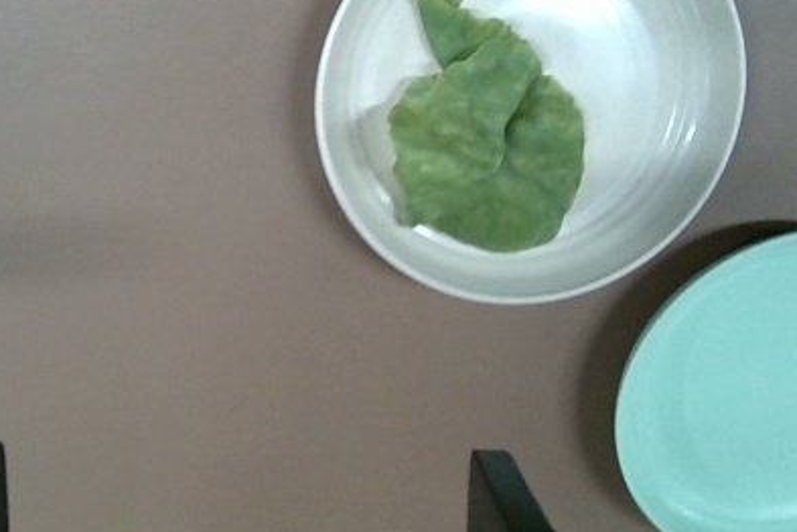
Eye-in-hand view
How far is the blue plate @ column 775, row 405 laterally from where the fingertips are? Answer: right: 27.5 centimeters
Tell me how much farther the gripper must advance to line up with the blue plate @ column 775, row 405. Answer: 25.5 centimeters
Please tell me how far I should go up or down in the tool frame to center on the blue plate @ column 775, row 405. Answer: down: 7.8 centimeters
